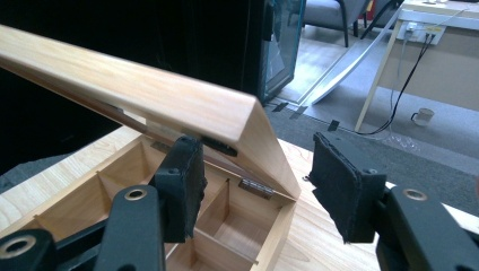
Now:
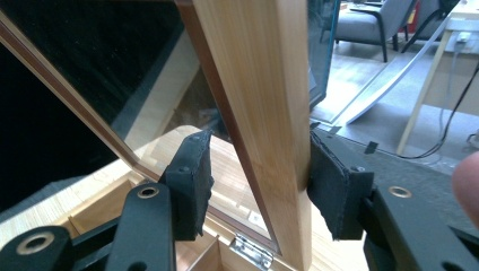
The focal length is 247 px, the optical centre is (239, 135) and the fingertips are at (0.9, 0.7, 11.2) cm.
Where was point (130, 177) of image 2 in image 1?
[142, 140]
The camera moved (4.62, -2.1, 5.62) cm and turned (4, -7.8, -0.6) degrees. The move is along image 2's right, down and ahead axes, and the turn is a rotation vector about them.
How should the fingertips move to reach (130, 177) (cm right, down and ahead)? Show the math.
Same point in image 1: (142, 140)
Lens distortion: small
Without the rotation = (142, 140) rotated by (-4, 7.8, 0.6) degrees = (179, 156)
Parallax in x = 179 - 130 = 49 px
Pixels from centre = 179 - 239 = -60 px
Depth = (focal length * move right - pixels from centre * move ahead) / parallax = (247 * 4.62 - (-60) * 5.62) / 49 = (1141.14 - (-337.2)) / 49 = 1478.34 / 49 = 30.2 cm
Right of the camera: about -13.4 cm
Down from the camera: about 5.3 cm
Offset = (right, down, depth) - fingertips = (-13.4, 5.3, 30.2) - (0.9, 0.7, 11.2) = (-14.3, 4.6, 19.0) cm
If I closed now, would that point be between the fingertips? no
